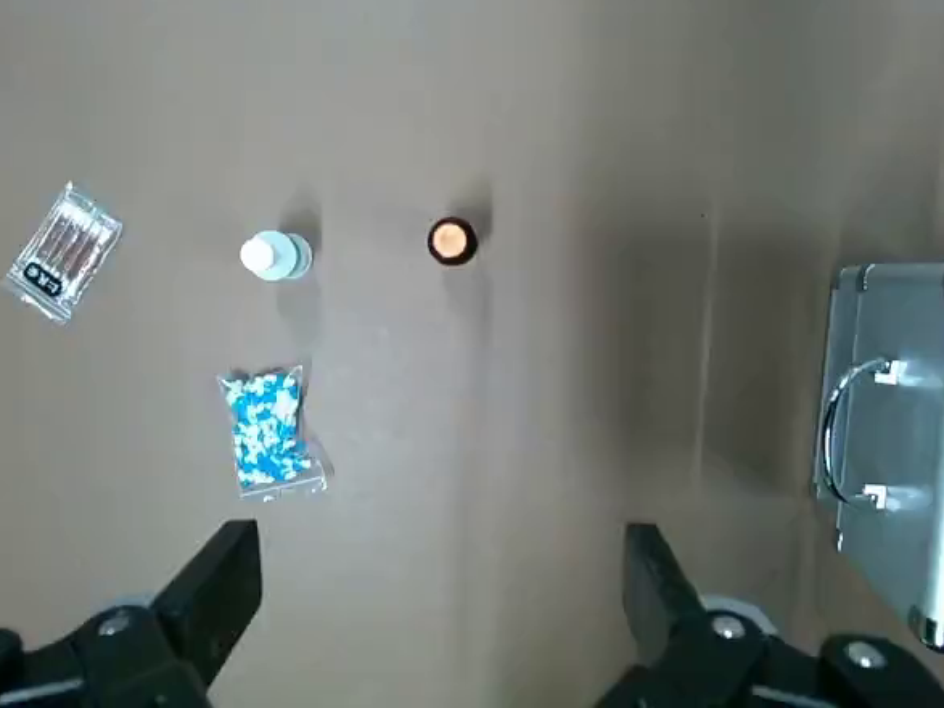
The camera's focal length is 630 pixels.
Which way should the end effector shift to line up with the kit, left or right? right
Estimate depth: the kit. about 44cm
